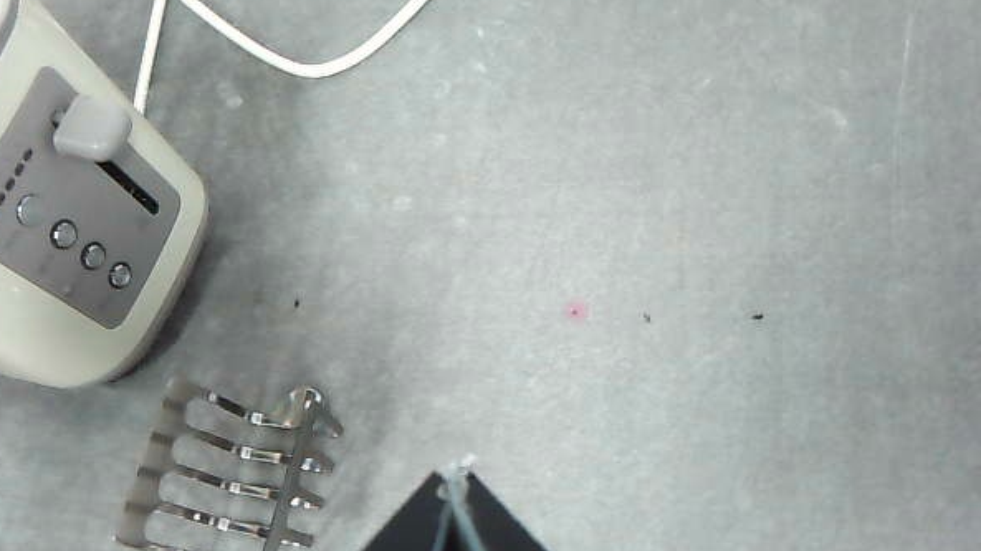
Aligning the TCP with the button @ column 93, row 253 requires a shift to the left.
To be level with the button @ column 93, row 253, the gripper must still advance 9.1 inches.
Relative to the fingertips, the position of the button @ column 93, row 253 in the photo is higher.
